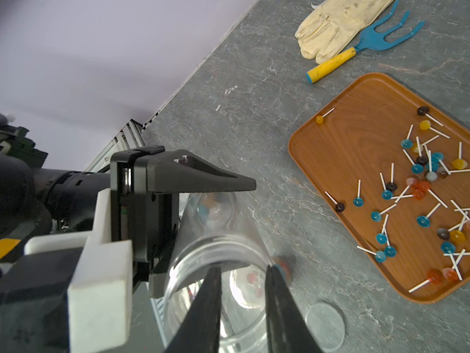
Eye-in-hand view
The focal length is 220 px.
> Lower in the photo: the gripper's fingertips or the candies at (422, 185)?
the gripper's fingertips
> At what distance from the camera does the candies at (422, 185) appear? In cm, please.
33.2
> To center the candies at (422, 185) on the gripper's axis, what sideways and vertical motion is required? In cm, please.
right: 26.7, down: 9.9
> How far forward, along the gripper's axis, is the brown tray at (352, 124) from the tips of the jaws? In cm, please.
33.4
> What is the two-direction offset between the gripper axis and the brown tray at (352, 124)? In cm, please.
right: 20.4, down: 5.4
